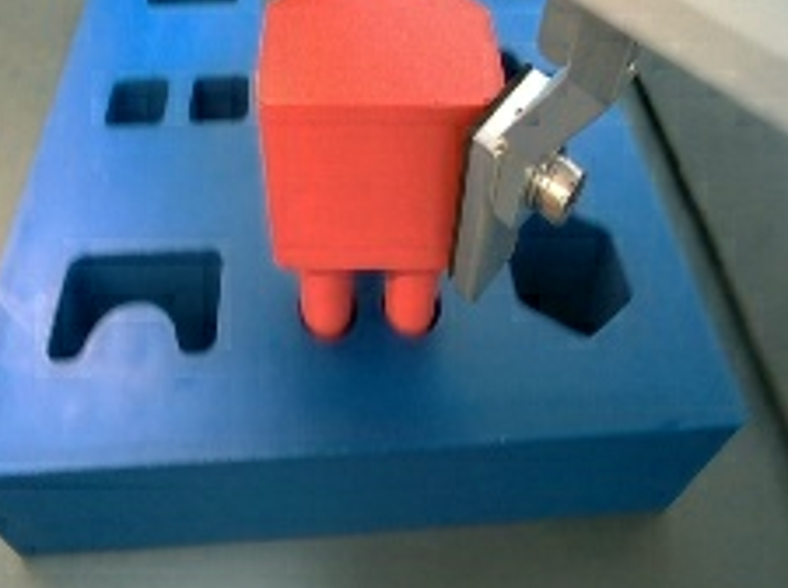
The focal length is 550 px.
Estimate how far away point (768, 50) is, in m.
0.06
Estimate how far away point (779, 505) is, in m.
0.20
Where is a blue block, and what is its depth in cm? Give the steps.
Position in the image: (141, 372)
Endpoints: (24, 205), (727, 433)
Size in the image = √((727 - 24)² + (433 - 205)²) = 739 px
Real size ≈ 23.3 cm
Depth = focal length · real size / size in the image = 550 · 23.3 / 739 = 17.3 cm
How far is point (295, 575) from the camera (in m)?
0.18
